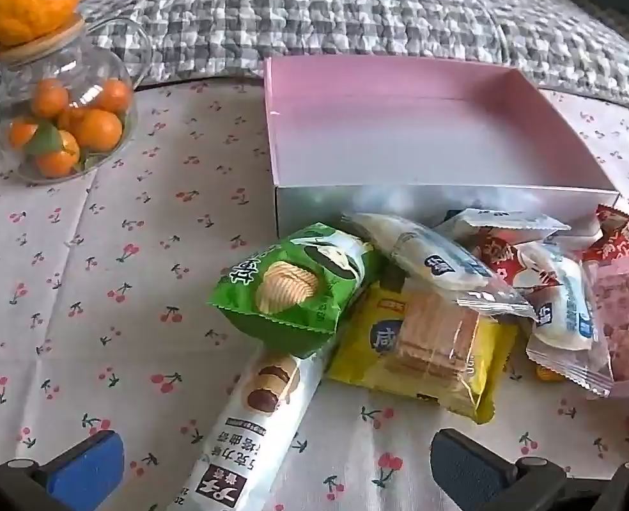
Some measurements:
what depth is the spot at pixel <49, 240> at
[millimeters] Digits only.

313

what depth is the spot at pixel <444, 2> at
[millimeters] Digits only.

466

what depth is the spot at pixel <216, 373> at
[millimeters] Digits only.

242

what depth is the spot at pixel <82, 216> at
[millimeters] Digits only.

329

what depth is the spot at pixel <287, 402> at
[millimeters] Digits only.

207

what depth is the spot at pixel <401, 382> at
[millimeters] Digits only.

211

